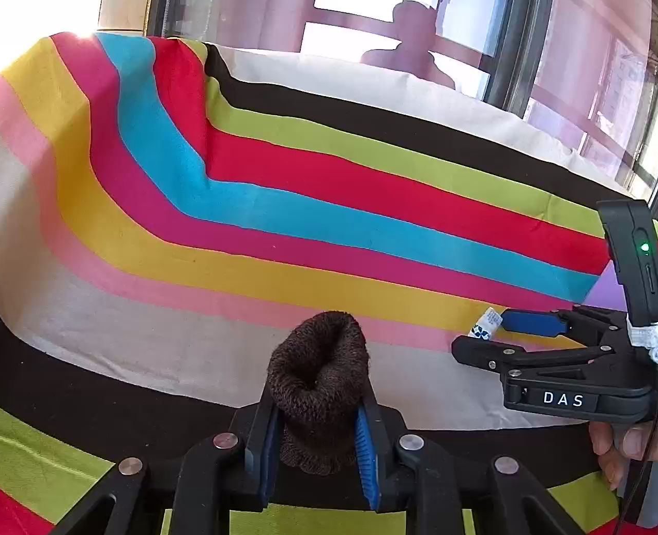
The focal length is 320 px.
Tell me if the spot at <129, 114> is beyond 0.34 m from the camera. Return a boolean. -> false
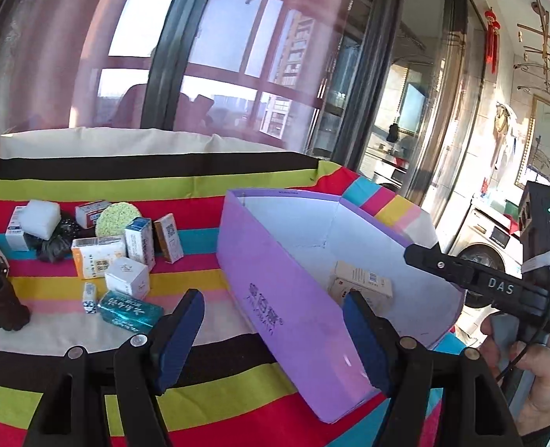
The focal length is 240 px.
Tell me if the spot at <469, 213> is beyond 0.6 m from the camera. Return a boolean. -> true
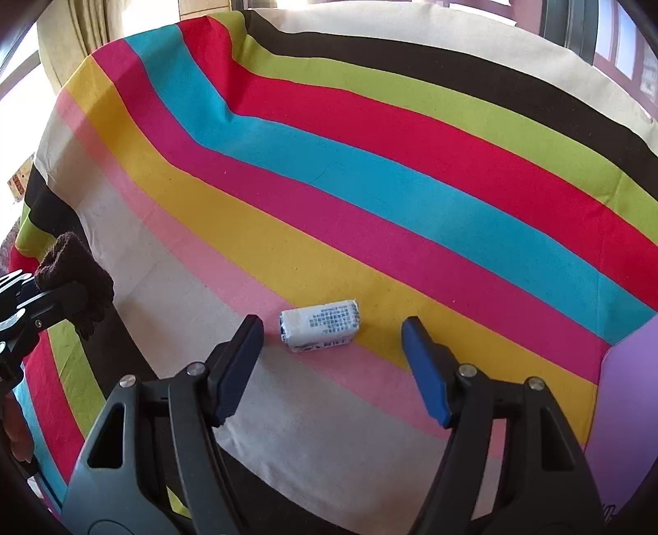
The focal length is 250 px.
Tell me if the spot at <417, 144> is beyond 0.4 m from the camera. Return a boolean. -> false
